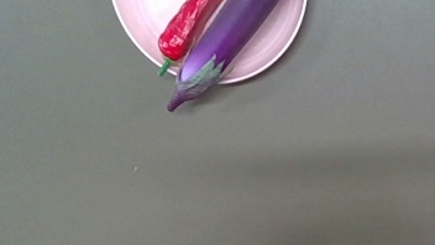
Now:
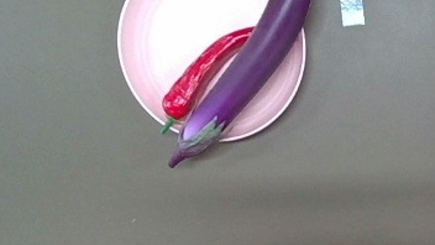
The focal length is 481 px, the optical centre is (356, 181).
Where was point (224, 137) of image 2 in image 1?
[224, 79]
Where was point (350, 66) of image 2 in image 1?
[355, 1]
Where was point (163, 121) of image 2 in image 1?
[160, 63]
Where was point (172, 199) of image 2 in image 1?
[173, 145]
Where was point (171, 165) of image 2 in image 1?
[170, 109]
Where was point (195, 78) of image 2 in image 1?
[192, 15]
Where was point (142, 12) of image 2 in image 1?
out of view
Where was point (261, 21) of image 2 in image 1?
out of view
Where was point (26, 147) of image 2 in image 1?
[20, 92]
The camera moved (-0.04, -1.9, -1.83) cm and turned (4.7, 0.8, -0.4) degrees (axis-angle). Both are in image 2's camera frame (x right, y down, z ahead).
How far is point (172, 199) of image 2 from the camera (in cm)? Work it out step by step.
Same point in image 1: (173, 145)
Lens distortion: small
With the camera's turn undone = (173, 145) rotated by (-4.7, -0.8, 0.4) degrees = (166, 183)
Parallax in y = 183 − 199 = -16 px
Pixels from centre = 183 − 181 = 2 px
Depth = (focal length × move down − pixels from centre × move ahead) / parallax = (481 × (-1.9) − 2 × (-1.83)) / (-16) = (-913.9 − (-3.66)) / (-16) = -910.24 / (-16) = 56.9 cm
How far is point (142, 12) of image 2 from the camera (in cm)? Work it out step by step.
Same point in image 1: out of view, so can't triangulate
Estimated depth ≈ 50.9 cm
